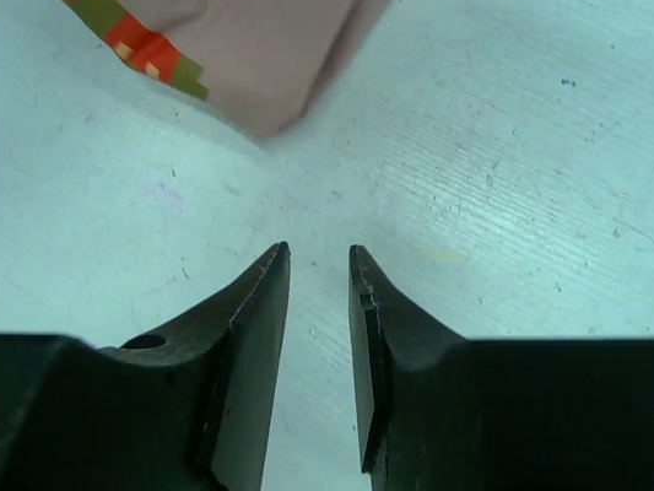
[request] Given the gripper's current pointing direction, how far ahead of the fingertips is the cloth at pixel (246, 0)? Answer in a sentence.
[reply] Along the gripper's pointing direction, the cloth lies ahead of the fingertips by 0.171 meters.
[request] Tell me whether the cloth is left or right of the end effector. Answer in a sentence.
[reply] For alignment with the cloth, the direction of travel is left.
